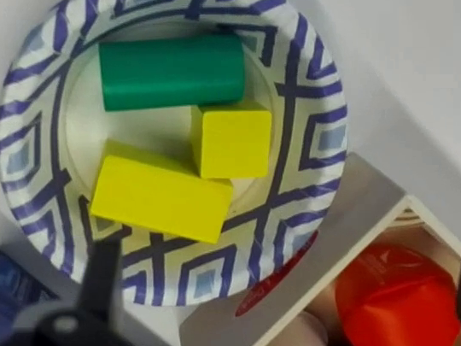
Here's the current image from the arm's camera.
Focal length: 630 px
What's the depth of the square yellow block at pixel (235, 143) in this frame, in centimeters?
27.6 cm.
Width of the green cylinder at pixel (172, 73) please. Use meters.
0.029 m
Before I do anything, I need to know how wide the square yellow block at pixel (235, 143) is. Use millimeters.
35 mm
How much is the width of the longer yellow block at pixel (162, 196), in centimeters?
Just about 3.5 cm.
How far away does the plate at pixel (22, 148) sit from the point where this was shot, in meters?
About 0.248 m.
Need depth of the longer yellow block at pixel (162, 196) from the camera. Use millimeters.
Roughly 284 mm from the viewpoint.
